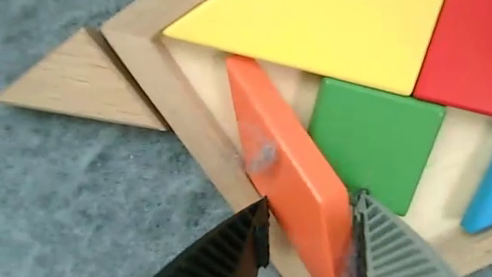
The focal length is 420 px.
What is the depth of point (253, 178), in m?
0.124
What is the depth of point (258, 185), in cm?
12.4
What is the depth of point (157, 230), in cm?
13.8
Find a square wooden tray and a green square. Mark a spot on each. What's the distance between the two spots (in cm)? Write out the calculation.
Square wooden tray: pixel (144, 48), depth ≈ 11.0 cm
Green square: pixel (376, 137), depth ≈ 11.5 cm
Gap across the image ≈ 6.6 cm
Depth gap = 11.5 − 11.0 = 0.5 cm
Straight-line distance = √(gap across the image² + depth gap²) = √(6.6² + 0.5²) = 6.6 cm
